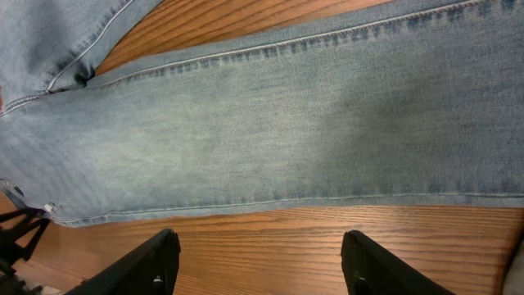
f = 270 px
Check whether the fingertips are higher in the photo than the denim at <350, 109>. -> no
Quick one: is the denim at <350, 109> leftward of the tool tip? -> no
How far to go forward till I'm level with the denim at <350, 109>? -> 15.7cm
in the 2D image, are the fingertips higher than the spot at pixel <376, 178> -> no
